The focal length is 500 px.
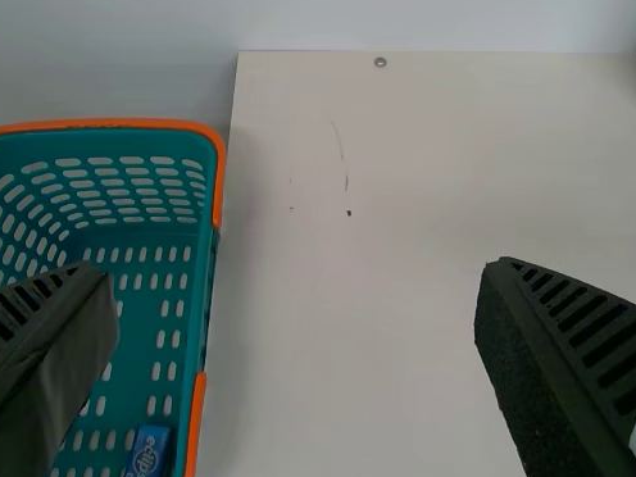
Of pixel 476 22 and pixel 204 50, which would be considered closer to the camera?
pixel 476 22

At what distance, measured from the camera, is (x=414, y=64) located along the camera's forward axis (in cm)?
58.8

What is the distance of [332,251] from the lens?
1.582ft

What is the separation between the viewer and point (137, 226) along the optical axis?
2.104ft

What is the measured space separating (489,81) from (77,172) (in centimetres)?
47.9

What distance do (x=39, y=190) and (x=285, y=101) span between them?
29.2 centimetres

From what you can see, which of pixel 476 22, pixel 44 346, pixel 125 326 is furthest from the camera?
pixel 125 326

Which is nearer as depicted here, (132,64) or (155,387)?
(155,387)

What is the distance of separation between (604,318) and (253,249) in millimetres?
415

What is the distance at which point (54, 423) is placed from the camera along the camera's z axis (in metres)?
0.090

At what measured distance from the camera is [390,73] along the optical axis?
583 mm

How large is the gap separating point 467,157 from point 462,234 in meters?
0.093

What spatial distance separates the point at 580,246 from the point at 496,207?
0.087 meters

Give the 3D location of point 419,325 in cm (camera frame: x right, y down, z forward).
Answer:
(9.2, 7.7, 44.8)

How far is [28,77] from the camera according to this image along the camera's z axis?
647 millimetres

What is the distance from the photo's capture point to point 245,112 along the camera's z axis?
56.3 centimetres

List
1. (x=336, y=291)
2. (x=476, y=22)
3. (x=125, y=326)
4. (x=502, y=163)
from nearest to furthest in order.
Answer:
1. (x=336, y=291)
2. (x=502, y=163)
3. (x=476, y=22)
4. (x=125, y=326)

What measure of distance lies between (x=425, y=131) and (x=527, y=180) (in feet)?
0.393

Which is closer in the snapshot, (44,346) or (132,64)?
(44,346)

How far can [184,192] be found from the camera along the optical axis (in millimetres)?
581

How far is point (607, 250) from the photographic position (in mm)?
475

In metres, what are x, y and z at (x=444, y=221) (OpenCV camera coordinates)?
(0.126, -0.017, 0.494)

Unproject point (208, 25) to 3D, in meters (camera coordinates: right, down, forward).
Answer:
(-0.126, -0.246, 0.573)
